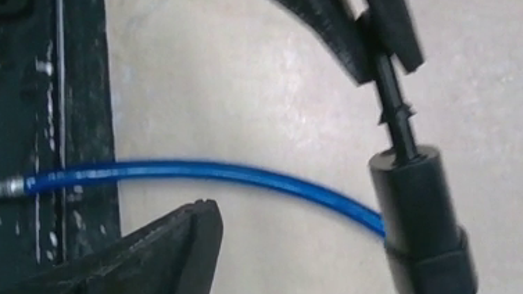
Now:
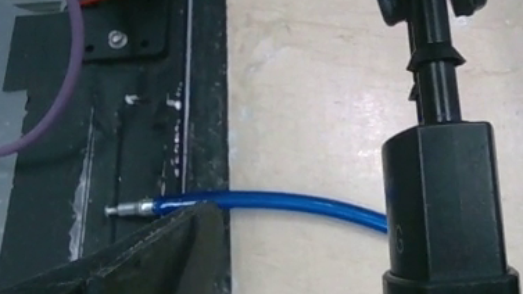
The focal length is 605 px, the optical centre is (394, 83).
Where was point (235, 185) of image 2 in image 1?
[122, 154]
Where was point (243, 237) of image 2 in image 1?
[134, 210]
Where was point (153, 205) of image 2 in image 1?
[25, 185]
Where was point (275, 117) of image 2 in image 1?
[163, 76]
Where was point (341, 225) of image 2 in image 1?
[245, 189]
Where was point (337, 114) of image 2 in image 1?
[234, 69]
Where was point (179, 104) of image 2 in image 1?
[51, 68]
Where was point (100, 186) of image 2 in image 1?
out of view
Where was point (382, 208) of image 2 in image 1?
[287, 169]
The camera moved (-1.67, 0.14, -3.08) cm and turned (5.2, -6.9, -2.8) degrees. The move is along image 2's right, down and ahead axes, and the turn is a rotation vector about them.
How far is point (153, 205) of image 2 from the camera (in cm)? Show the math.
In image 1: (25, 185)
Lens distortion: too large to triangulate
Estimated depth ≈ 39.5 cm
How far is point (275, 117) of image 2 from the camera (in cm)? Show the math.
In image 1: (163, 76)
Lens distortion: small
Corrected for the turn = (163, 76) rotated by (-5.2, 6.9, 2.8) degrees = (242, 121)
Parallax in x = 242 − 275 = -33 px
Pixels from centre = 242 − 394 = -152 px
Depth = (focal length × move right − pixels from centre × move ahead) ÷ parallax = (605 × (-1.67) − (-152) × (-3.08)) ÷ (-33) = (-1010.35 − 468.16) ÷ (-33) = -1478.51 ÷ (-33) = 44.8 cm
